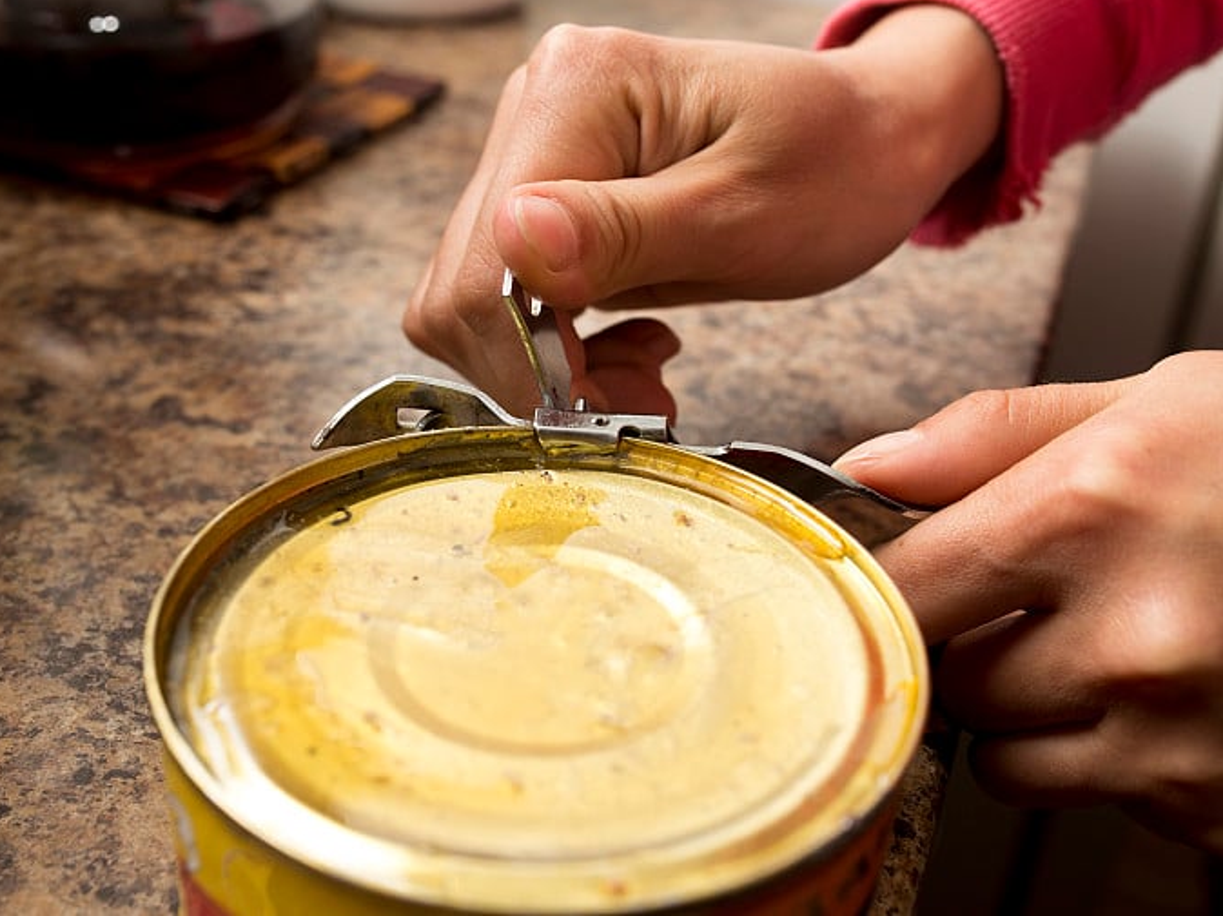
Measured from the camera, the open can seen at (530, 688) is 27.8 cm away.
Relative to the camera, the woven placemat seen at (207, 158) sits at a depth of 55.0 cm.
